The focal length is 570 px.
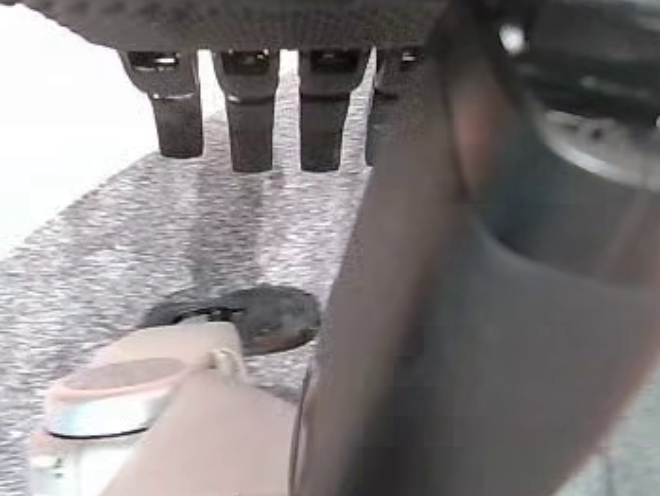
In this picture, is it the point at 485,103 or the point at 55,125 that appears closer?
the point at 485,103

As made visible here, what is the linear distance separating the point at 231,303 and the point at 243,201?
103 millimetres

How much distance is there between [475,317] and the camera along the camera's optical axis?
5.2 cm

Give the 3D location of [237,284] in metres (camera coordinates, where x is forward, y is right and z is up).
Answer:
(0.565, -0.091, -0.036)

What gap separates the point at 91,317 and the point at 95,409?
0.978 feet

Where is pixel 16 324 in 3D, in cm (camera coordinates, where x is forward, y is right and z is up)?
(52.4, -29.5, -7.3)

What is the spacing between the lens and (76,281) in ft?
1.75

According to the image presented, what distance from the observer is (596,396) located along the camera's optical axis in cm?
5.8

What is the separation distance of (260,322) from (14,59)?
0.35 m

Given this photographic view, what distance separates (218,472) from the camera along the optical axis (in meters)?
0.15

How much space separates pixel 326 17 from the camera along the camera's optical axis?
6.6cm

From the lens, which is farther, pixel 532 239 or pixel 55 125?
pixel 55 125

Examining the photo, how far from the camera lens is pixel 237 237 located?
0.57m

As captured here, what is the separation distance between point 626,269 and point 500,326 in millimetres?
11

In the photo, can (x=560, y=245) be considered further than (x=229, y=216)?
No

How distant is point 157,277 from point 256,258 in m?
0.10

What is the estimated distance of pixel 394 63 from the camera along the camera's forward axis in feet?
0.36

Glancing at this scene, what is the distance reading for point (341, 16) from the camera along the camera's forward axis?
0.215 ft

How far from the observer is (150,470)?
0.16m

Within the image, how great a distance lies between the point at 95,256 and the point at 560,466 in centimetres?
53.5

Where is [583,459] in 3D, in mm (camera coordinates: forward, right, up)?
(66, 26, -22)
